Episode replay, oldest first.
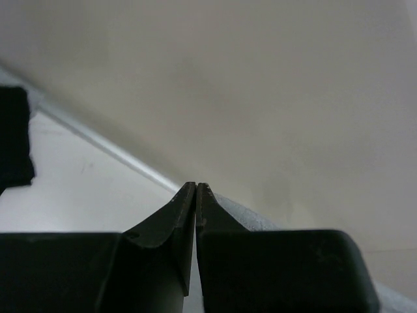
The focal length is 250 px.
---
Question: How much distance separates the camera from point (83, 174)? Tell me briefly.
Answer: Looks like 51.2 centimetres.

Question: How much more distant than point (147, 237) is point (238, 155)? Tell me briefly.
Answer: That's about 45.9 centimetres.

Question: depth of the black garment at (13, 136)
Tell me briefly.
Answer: About 40.1 centimetres.

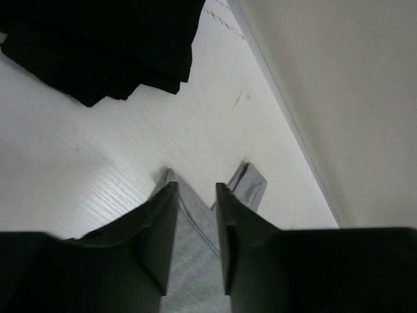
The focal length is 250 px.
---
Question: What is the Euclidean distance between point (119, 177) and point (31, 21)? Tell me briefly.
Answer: About 12.3 centimetres.

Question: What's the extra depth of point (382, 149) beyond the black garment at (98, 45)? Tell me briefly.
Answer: Roughly 19.2 centimetres farther from the camera.

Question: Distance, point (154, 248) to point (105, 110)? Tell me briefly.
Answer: About 15.2 centimetres, straight-line.

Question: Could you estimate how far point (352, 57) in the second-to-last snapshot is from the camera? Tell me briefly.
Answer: Its depth is about 32.6 centimetres.

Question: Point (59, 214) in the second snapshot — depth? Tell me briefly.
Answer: Estimated at 18.9 centimetres.

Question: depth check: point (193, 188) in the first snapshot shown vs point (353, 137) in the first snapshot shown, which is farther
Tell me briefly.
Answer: It's point (353, 137) in the first snapshot shown.

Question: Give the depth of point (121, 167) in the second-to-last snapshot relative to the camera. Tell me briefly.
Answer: That's 58.2 centimetres.

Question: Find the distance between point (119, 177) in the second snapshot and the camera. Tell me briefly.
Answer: Close to 21.9 centimetres.

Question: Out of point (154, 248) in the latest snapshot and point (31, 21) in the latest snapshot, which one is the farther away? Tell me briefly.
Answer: Point (31, 21) in the latest snapshot sits farther back.

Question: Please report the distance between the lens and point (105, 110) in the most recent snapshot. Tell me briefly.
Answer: 20.8 centimetres from the camera.

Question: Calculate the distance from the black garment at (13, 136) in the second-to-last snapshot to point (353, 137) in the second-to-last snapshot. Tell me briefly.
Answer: Around 56.2 centimetres.

